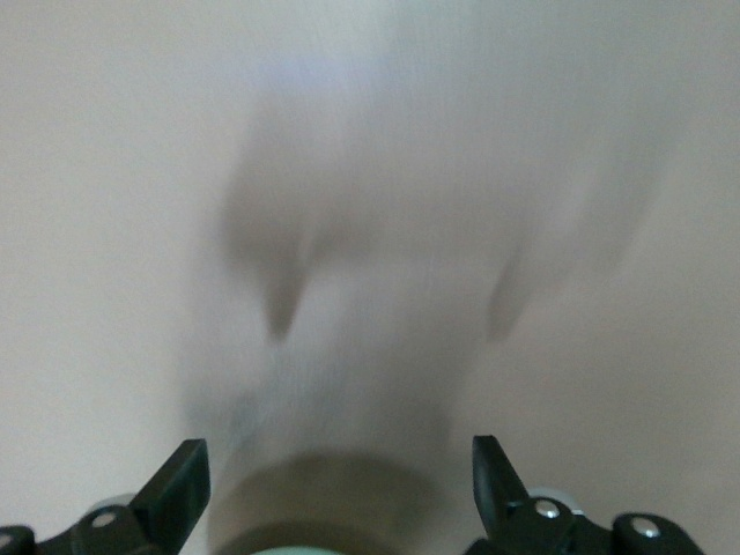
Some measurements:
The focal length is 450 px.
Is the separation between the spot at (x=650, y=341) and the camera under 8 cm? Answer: no
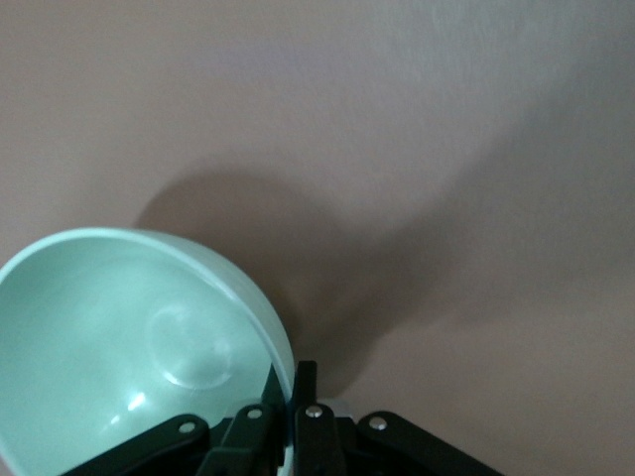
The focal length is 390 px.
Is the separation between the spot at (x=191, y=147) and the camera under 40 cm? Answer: yes
